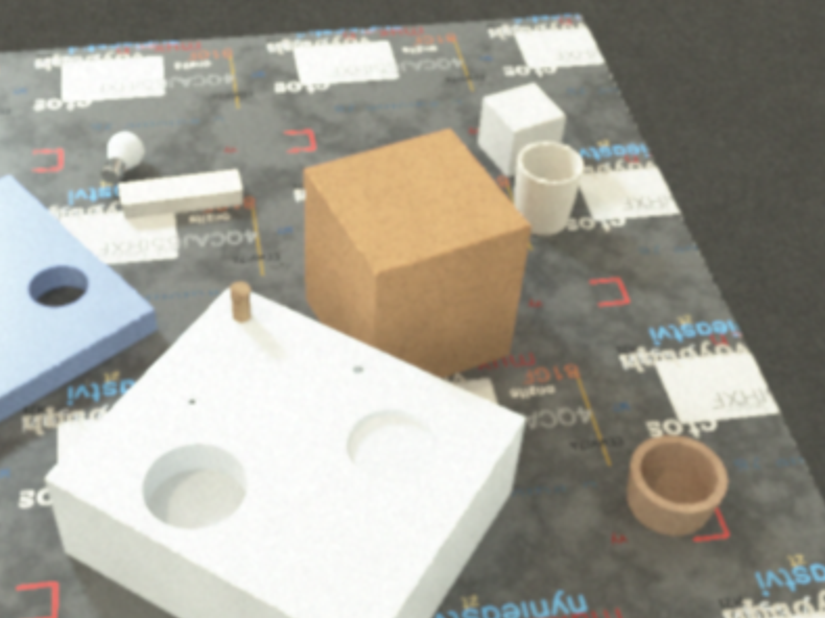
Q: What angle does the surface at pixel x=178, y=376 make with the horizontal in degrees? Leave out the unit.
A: 0
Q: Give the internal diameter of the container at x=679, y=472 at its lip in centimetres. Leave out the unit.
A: 4
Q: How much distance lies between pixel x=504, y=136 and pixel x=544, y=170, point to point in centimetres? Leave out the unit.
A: 3
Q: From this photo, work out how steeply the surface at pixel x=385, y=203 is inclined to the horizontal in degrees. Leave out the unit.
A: 0
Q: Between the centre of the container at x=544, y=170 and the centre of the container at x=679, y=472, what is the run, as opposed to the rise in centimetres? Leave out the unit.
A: 20
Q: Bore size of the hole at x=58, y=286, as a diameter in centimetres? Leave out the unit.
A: 3
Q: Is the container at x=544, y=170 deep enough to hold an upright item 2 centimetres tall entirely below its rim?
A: yes
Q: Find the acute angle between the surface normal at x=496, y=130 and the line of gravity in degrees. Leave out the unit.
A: 89
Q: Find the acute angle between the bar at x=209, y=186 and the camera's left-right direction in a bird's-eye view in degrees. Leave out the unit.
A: 14
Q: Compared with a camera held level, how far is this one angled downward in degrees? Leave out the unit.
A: 46
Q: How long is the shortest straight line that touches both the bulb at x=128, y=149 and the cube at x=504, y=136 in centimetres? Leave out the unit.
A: 20
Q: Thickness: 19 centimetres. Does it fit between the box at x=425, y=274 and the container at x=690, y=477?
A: no
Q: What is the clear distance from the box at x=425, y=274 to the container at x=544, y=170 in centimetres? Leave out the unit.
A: 5
